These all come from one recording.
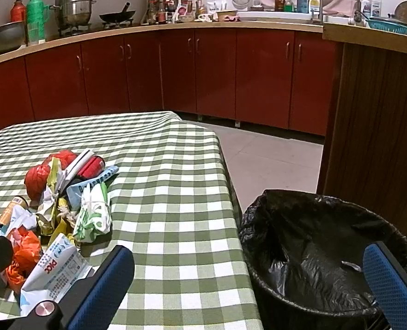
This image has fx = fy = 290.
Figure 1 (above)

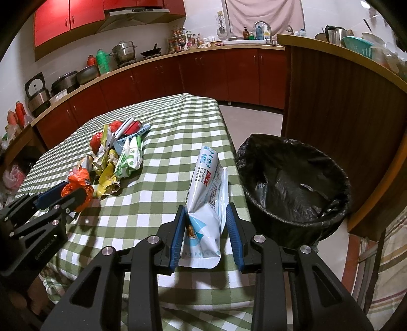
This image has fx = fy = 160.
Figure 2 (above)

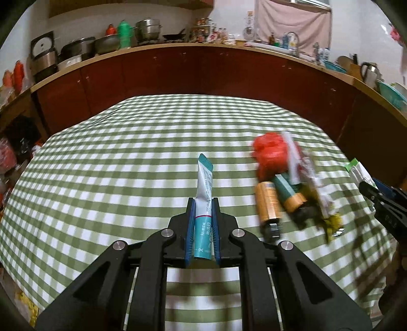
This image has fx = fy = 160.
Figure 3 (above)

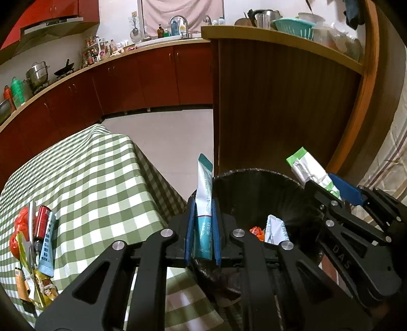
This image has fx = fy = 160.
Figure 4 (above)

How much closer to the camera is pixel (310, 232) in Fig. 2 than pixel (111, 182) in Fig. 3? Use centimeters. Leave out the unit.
3.6
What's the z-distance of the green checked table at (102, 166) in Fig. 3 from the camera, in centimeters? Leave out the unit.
22.3
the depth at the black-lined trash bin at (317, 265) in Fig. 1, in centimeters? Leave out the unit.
38.6
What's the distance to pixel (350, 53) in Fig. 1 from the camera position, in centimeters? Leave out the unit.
50.4
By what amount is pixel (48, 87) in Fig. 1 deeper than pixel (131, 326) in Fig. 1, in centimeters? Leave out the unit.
119.7
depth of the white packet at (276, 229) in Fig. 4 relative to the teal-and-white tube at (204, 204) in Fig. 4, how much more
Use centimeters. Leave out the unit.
13.9
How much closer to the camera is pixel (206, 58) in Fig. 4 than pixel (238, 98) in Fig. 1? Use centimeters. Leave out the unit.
68.1
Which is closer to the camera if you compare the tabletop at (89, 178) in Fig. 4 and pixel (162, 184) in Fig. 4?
tabletop at (89, 178) in Fig. 4
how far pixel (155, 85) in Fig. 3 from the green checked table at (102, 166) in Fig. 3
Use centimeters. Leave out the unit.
134.0
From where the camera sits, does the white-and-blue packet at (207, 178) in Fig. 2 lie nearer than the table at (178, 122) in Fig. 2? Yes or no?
Yes
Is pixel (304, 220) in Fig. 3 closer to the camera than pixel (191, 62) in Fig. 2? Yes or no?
Yes
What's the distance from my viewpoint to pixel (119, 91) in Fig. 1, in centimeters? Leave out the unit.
183.5
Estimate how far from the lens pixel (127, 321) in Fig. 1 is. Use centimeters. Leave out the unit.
17.7
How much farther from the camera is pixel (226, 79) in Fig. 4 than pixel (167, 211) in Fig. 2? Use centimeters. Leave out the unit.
25.8
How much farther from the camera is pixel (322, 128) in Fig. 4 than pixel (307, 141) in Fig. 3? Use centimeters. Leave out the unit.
18.8
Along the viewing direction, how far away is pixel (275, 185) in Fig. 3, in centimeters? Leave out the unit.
18.2
